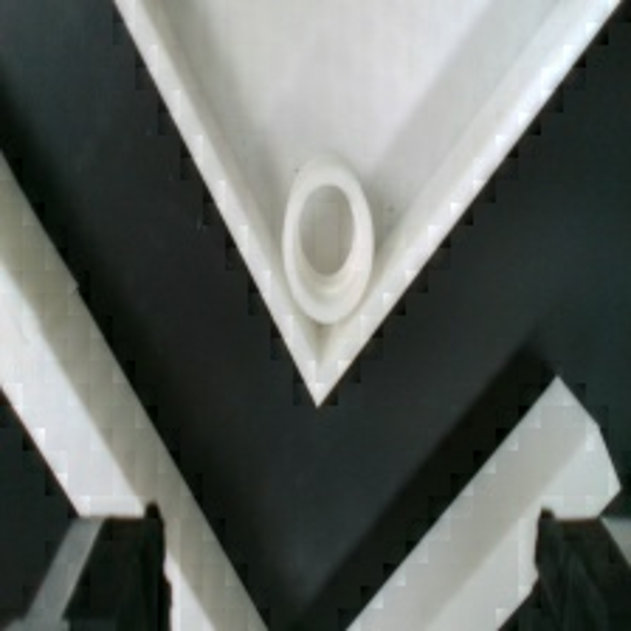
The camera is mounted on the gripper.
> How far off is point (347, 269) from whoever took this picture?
about 17.6 centimetres
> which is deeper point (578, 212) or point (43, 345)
point (578, 212)
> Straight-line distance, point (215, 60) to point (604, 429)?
about 19.8 centimetres
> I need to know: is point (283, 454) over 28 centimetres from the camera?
nope
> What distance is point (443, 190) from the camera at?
about 16.7 centimetres
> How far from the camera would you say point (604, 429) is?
about 21.0 centimetres
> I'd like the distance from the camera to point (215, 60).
about 17.3 centimetres
